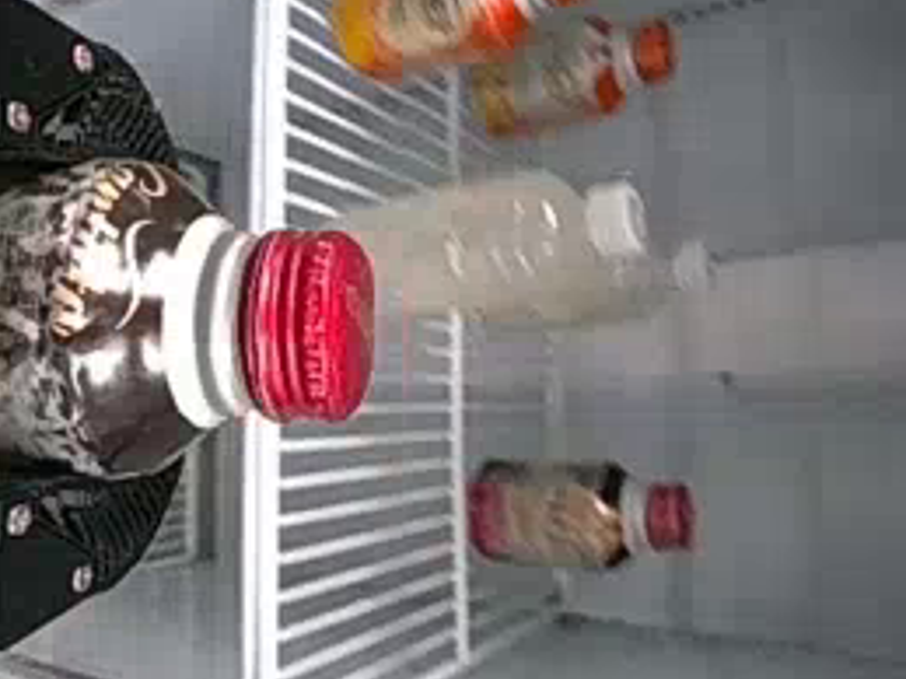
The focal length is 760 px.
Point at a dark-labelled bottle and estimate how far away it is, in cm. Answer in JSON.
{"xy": [557, 516], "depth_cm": 43.7}
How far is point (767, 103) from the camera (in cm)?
57.1
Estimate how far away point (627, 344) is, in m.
0.606
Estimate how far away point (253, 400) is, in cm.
15.1
